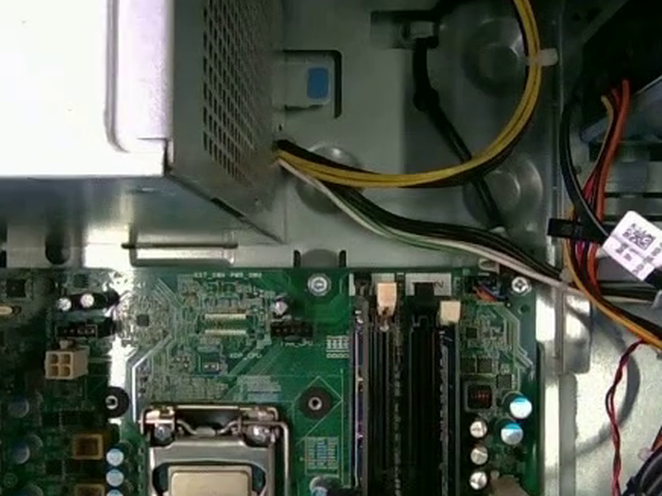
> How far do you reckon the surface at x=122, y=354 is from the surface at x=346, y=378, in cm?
8 centimetres
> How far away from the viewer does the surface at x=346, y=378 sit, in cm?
22 centimetres
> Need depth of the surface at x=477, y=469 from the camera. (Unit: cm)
21 centimetres
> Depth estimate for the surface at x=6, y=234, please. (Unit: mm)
187 millimetres
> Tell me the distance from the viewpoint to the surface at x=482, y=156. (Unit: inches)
8 inches
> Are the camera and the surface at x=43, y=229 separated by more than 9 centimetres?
Yes
